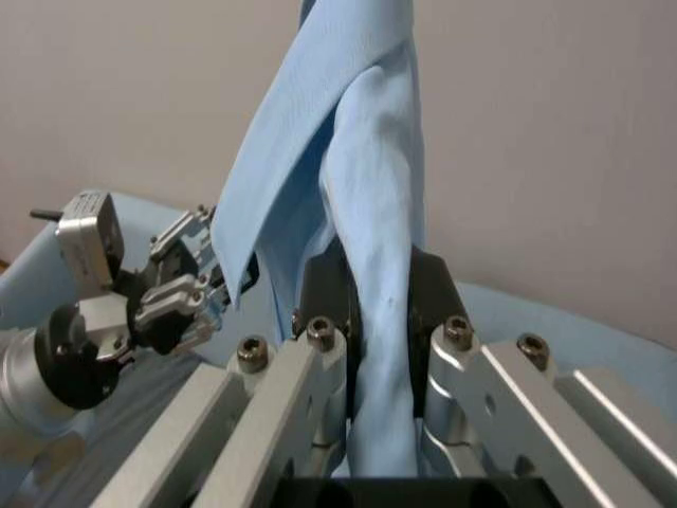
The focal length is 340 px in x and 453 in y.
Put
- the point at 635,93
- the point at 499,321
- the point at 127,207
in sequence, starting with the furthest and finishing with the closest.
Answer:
the point at 127,207 > the point at 499,321 > the point at 635,93

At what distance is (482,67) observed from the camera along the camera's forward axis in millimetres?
573

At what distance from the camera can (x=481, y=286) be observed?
27.59 inches

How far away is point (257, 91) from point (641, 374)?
2.835 feet

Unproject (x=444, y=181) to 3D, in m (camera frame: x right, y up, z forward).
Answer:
(0.215, 0.108, 0.663)

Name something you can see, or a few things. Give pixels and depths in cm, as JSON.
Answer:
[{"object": "shirt", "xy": [360, 159], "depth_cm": 12.4}]

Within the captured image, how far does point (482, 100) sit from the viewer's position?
590mm

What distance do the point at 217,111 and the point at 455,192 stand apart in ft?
2.02

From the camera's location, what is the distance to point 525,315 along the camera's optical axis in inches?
25.97

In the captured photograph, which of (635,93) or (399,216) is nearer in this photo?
(399,216)

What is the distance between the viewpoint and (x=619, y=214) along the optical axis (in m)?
0.55

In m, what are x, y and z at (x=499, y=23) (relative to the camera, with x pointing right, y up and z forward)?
(0.266, 0.279, 0.543)

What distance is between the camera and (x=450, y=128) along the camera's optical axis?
629 millimetres

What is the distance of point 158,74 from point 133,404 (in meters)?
0.75

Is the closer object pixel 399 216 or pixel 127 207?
pixel 399 216

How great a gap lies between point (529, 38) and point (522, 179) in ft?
0.56

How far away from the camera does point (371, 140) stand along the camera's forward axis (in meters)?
0.12

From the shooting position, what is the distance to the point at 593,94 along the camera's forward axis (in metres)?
0.51
